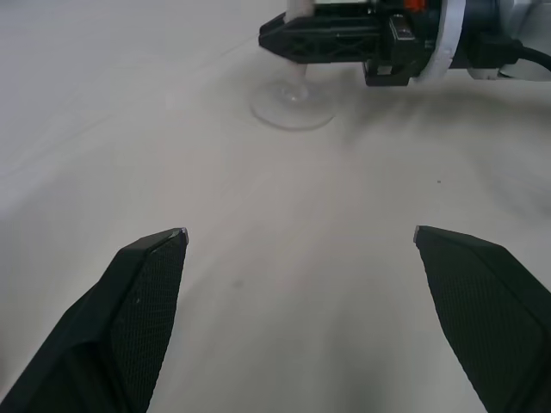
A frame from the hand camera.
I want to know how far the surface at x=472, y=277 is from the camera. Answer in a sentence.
It's roughly 0.076 m from the lens.
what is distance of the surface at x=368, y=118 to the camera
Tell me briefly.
Maybe 0.271 m.
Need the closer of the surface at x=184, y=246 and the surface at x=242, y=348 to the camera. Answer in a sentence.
I'd say the surface at x=184, y=246.
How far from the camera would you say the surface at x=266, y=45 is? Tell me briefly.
Looks like 0.212 m.
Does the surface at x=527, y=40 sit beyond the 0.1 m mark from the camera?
Yes.
